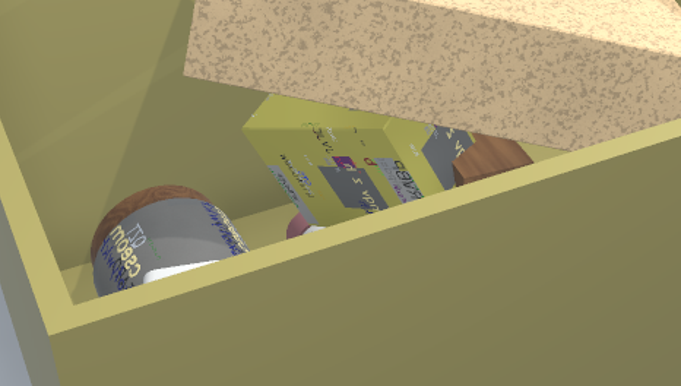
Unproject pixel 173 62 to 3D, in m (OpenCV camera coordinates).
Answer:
(-0.092, -0.072, 0.563)

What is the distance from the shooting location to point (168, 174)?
603mm

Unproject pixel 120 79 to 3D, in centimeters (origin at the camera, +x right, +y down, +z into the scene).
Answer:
(-11.9, -6.2, 55.5)

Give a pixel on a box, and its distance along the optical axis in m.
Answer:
[439, 28], 0.407 m

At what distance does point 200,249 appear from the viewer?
0.496 metres

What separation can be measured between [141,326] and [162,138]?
1.093ft

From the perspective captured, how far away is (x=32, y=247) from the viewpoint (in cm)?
28.0

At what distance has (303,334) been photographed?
293 millimetres

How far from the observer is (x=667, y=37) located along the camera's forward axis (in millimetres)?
430

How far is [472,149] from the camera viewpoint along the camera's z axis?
50.9 cm

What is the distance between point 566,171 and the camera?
306 mm

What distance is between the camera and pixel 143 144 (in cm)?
58.4

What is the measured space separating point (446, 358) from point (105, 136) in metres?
0.304
